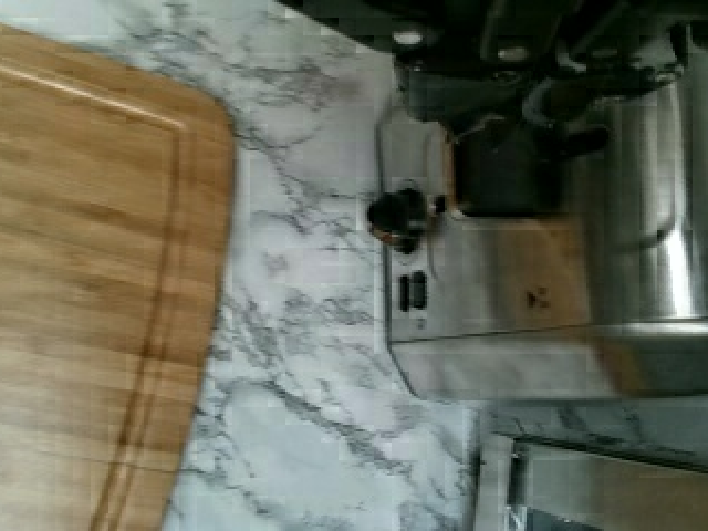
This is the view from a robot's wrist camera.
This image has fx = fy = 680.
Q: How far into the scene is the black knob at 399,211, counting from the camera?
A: 28.5 centimetres
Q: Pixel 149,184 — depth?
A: 30.1 centimetres
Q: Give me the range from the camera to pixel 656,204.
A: 18.7 centimetres
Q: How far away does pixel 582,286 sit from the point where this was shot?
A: 19.8 centimetres
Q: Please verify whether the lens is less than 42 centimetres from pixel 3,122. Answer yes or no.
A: yes
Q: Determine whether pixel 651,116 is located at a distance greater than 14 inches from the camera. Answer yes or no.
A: no
